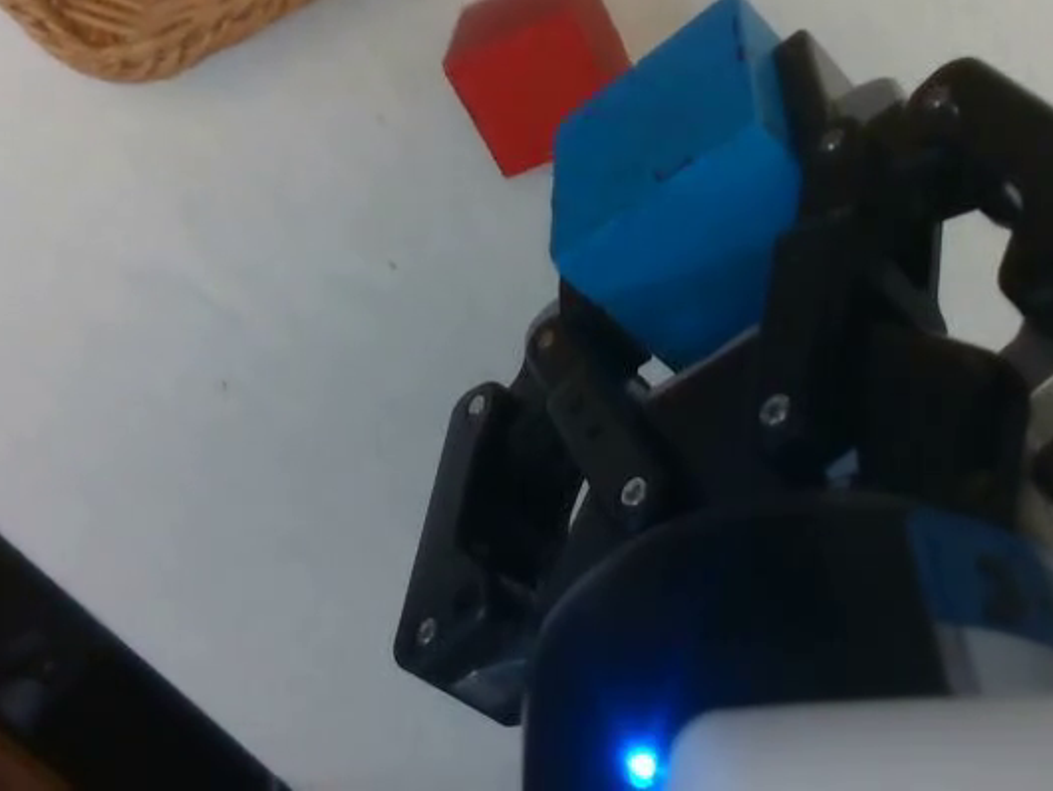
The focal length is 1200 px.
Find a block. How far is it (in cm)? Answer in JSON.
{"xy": [535, 46], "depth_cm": 40.2}
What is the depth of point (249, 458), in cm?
59.9
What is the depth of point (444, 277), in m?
0.523
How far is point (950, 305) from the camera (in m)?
0.510
